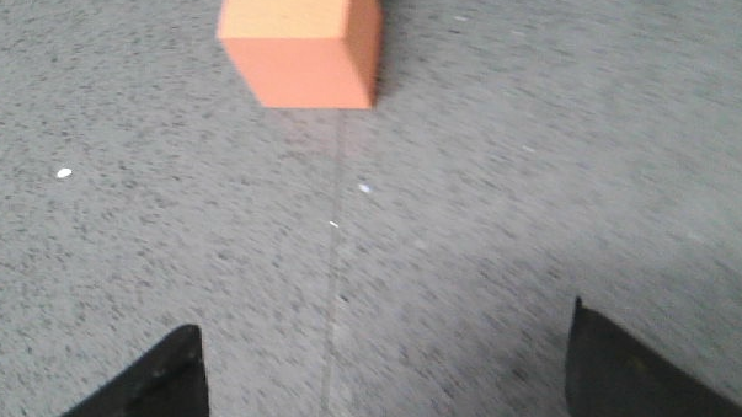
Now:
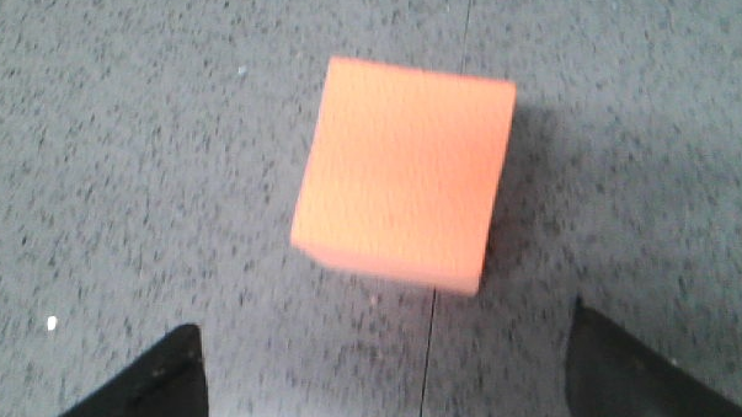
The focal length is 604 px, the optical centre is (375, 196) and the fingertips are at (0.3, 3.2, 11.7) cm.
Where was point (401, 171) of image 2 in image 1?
out of view
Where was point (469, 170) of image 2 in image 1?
out of view
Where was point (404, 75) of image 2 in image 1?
out of view
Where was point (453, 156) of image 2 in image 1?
out of view
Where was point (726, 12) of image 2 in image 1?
out of view
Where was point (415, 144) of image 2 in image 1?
out of view
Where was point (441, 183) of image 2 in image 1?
out of view
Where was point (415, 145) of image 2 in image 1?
out of view
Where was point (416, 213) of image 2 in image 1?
[299, 10]
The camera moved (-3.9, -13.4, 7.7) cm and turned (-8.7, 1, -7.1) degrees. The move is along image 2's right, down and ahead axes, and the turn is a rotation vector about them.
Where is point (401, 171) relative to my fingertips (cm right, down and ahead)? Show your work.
Same point in image 1: out of view, so can't triangulate
Estimated depth ~ 18.6 cm
Right of the camera = (x - centre x) * depth / focal length = (401 - 375) * 18.6 / 604 = 0.8 cm
Down from the camera = (y - centre y) * depth / focal length = (171 - 196) * 18.6 / 604 = -0.8 cm
From the fingertips = (right, down, depth) - fingertips = (0.8, -0.8, 18.6) - (0.3, 3.2, 11.7) = (0.5, -4.0, 6.9) cm
Between the fingers? no
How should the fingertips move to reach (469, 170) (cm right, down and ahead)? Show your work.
Same point in image 1: out of view, so can't triangulate
Estimated depth ~ 18.4 cm
Right of the camera = (x - centre x) * depth / focal length = (469 - 375) * 18.4 / 604 = 2.9 cm
Down from the camera = (y - centre y) * depth / focal length = (170 - 196) * 18.4 / 604 = -0.8 cm
From the fingertips = (right, down, depth) - fingertips = (2.9, -0.8, 18.4) - (0.3, 3.2, 11.7) = (2.6, -4.0, 6.7) cm
Between the fingers? no
